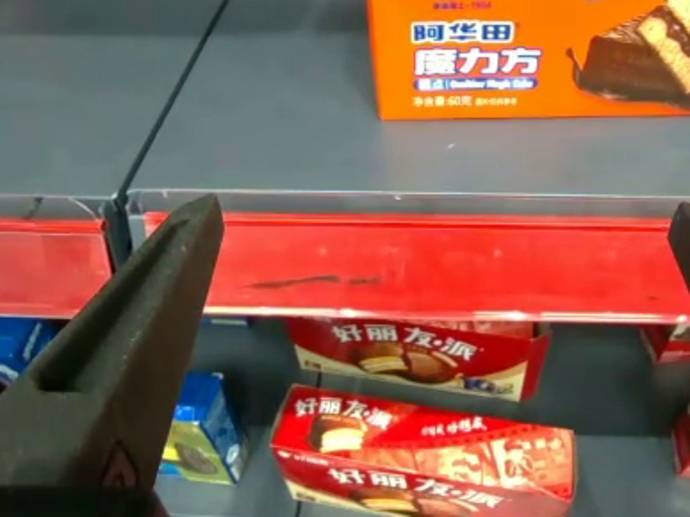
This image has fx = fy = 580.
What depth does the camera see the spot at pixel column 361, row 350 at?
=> about 607 millimetres
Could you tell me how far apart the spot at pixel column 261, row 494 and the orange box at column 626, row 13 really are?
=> about 537 millimetres
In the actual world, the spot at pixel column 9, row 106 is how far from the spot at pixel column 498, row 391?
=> about 488 millimetres
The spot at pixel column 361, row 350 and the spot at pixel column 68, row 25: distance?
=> about 393 millimetres
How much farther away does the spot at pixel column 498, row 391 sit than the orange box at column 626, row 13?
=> about 394 millimetres
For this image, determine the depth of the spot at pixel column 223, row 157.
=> about 244 millimetres
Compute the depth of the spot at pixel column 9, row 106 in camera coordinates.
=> about 282 millimetres
